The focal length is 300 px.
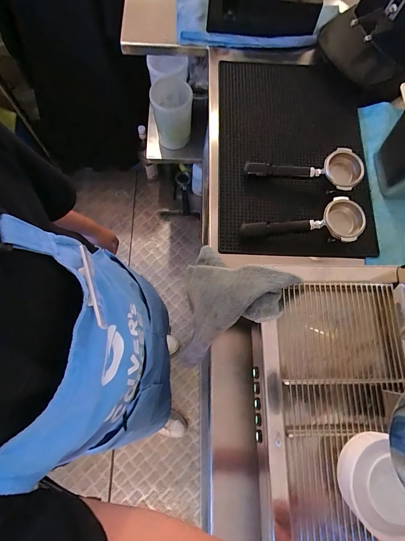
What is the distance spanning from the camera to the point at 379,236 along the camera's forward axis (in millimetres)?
575

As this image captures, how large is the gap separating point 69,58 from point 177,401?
4.586 ft

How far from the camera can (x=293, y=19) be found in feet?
2.192

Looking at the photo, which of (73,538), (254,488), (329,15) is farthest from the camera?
(329,15)

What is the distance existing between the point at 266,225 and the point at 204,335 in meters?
0.219

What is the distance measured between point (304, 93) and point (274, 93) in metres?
0.067

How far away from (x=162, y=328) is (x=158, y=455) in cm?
83.8

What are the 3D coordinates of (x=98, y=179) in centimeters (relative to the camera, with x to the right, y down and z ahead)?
(-49.9, -43.3, 144.6)

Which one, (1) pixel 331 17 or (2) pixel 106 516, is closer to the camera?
(2) pixel 106 516

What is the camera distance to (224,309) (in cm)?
43.8

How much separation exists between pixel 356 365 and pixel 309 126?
548 mm

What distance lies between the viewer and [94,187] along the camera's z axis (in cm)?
143.8

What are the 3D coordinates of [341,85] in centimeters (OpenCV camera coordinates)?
(30.3, -40.4, 66.0)

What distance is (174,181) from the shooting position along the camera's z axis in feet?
4.781

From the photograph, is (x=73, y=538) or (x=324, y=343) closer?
(x=73, y=538)

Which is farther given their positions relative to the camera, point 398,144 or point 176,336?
point 176,336

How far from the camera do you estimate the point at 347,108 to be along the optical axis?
665 mm

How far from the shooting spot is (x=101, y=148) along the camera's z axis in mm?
1424

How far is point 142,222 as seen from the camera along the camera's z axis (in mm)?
1483

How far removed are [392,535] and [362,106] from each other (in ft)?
2.384

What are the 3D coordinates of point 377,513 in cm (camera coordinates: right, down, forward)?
(18.2, 25.3, 31.5)

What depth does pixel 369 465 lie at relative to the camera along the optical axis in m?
0.331

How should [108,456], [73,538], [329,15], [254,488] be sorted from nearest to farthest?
[73,538], [254,488], [329,15], [108,456]
